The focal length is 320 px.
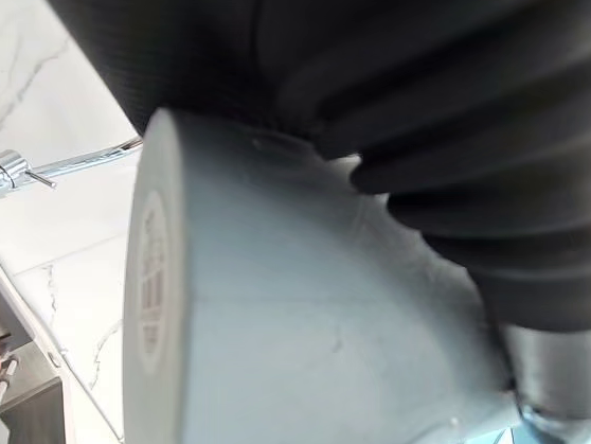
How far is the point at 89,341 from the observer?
0.609 meters

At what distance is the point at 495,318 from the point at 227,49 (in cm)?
8.5

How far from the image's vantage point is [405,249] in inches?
3.15

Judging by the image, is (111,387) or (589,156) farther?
(111,387)

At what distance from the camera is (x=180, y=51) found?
6.7 centimetres

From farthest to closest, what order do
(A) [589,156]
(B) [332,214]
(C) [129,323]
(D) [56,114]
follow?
(D) [56,114] > (C) [129,323] > (B) [332,214] > (A) [589,156]

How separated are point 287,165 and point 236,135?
0.013 m

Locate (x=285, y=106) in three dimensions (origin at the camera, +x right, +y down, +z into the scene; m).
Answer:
(-0.002, -0.024, 0.069)

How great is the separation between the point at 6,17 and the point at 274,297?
0.701 meters

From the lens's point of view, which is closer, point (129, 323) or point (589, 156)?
point (589, 156)

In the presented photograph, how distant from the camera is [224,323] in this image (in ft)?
0.195

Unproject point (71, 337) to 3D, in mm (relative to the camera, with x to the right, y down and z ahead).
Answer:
(-411, 213, 591)

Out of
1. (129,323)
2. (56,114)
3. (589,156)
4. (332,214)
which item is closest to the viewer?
(589,156)

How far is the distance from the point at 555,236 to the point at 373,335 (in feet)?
0.132

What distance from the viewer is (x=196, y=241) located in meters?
0.062

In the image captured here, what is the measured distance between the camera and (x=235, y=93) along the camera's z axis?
72 millimetres

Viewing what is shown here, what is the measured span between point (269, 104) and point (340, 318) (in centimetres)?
4.8

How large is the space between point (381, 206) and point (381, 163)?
0.053 ft

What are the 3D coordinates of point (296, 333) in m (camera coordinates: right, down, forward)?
(0.000, 0.023, 0.064)

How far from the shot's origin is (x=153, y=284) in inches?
2.94

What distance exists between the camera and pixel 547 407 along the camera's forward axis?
3.03 inches

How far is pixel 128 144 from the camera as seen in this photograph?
1.974 feet
